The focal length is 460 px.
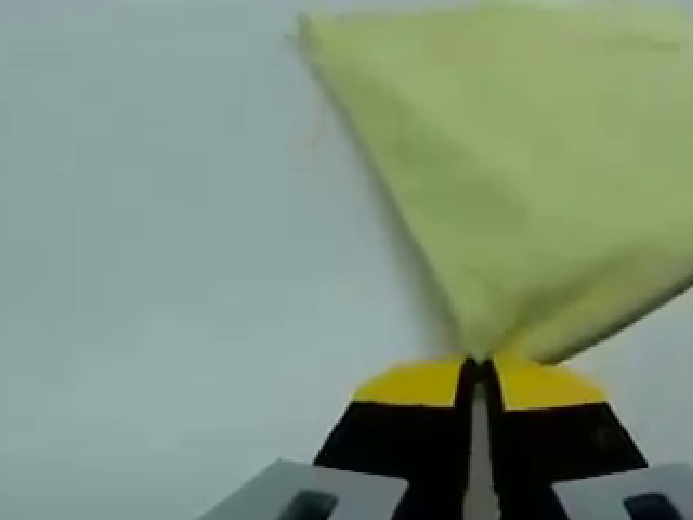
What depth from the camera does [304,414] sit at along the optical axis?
13.0 cm

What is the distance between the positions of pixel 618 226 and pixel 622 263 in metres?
0.017

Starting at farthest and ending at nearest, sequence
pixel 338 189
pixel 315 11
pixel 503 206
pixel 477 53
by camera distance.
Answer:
pixel 315 11, pixel 477 53, pixel 338 189, pixel 503 206

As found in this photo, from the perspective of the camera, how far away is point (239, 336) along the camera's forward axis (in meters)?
0.143

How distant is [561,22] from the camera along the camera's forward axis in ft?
0.827

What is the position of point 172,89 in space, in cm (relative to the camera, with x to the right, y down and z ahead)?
(-9.2, -7.8, 21.0)

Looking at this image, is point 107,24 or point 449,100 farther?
point 107,24

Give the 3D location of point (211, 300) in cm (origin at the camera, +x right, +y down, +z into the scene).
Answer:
(-4.6, 1.5, 15.0)

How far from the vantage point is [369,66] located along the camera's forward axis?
8.55 inches

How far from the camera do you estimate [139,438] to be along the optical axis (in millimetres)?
124

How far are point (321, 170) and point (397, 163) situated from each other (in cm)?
3.1

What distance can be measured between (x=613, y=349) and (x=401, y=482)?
0.099 metres

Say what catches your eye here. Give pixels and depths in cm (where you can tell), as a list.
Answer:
- round white table (46, 196)
- pale yellow garment (577, 141): 17.8 cm

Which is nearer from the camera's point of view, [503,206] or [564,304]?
[564,304]

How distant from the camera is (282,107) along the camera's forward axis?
0.668 feet

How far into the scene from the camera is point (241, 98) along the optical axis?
0.207m

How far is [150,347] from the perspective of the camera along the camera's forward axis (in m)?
0.140

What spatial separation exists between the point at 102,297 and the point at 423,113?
15.3 cm
